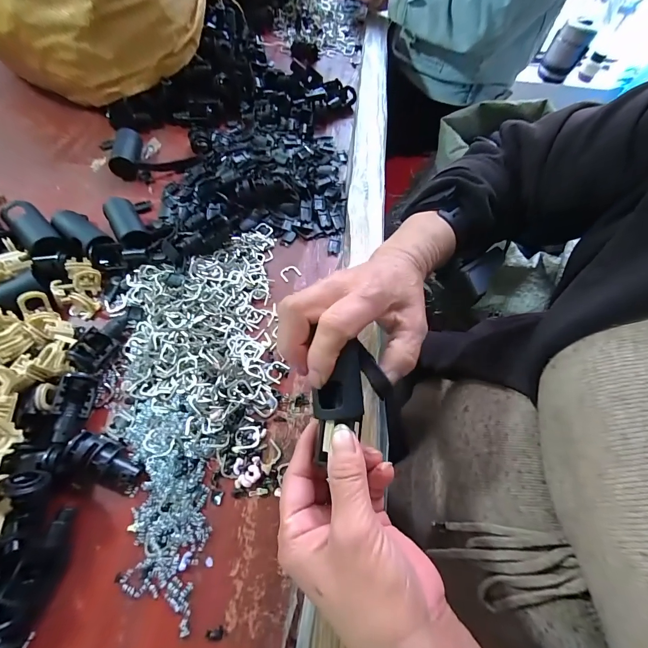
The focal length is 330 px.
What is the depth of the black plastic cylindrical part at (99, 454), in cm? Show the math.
Endpoints: (64, 449), (143, 469)
True span ≈ 6.0 cm
Span in the image = √((143 - 64)² + (469 - 449)²) = 81 px
Depth = focal length · true span / span in the image = 330 · 6.0 / 81 = 24.4 cm
